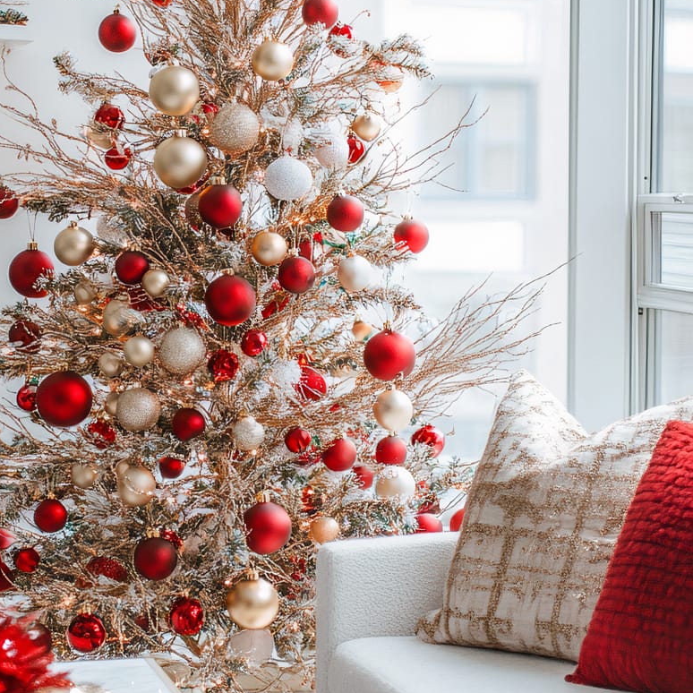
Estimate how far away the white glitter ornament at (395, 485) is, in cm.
234.2
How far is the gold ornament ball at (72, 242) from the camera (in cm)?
234.2
